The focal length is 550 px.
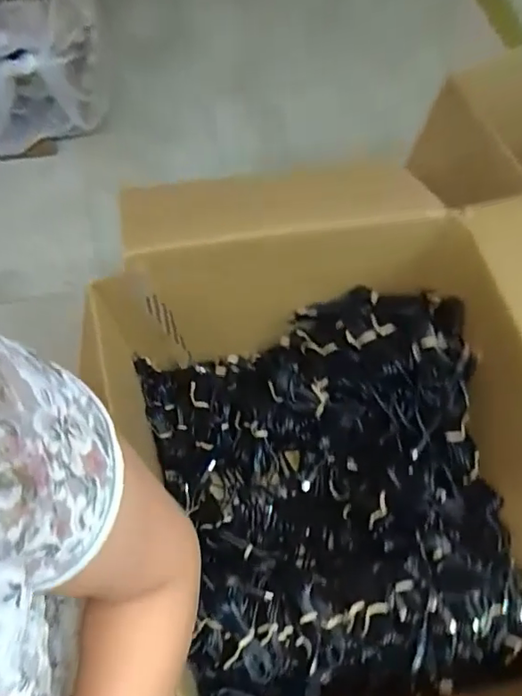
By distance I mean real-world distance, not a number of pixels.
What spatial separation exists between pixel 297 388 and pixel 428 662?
331mm

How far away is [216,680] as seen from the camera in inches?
19.58

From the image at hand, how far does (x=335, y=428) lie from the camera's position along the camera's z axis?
681mm

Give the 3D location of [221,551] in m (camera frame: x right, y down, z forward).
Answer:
(-0.044, 0.232, 0.588)

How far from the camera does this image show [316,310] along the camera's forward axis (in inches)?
28.47

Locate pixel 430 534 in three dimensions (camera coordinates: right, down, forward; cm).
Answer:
(18.6, 20.9, 59.8)

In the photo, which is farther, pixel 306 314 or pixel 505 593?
pixel 306 314

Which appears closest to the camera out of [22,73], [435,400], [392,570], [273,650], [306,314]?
[273,650]

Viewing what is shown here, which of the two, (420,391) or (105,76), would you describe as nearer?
(420,391)

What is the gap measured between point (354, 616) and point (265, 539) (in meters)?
0.154

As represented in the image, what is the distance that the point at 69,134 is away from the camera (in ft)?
5.086

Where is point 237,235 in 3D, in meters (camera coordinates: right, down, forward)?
(-0.028, -0.114, 0.629)

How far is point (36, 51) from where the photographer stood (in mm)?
1357

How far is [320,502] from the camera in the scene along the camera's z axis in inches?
27.05

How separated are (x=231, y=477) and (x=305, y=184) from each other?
39.7 centimetres

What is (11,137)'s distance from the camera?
152.0 centimetres

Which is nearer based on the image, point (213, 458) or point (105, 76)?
point (213, 458)

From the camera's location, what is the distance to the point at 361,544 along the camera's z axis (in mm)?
615

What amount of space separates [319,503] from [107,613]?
1.397ft

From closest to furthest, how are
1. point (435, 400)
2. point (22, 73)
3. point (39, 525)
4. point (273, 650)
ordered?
point (39, 525) → point (273, 650) → point (435, 400) → point (22, 73)

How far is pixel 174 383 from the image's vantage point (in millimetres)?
727

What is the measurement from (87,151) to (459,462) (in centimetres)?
134.5

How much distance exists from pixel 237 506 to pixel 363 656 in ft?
0.763
